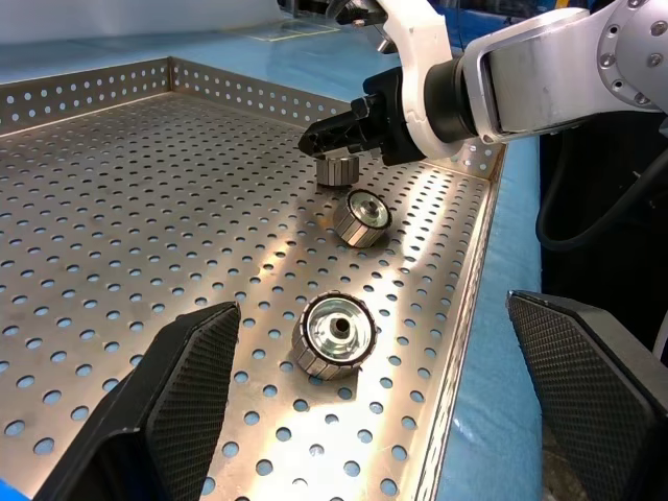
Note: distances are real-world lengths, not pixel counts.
* **the spot at pixel (215, 101) ↔ the spot at pixel (342, 387) distance:** 408 millimeters.
* **the spot at pixel (215, 101) or the spot at pixel (337, 367) in front:** The spot at pixel (337, 367).
* **estimated 3D distance, the spot at pixel (483, 133) to the spot at pixel (337, 367):** 153 millimeters.
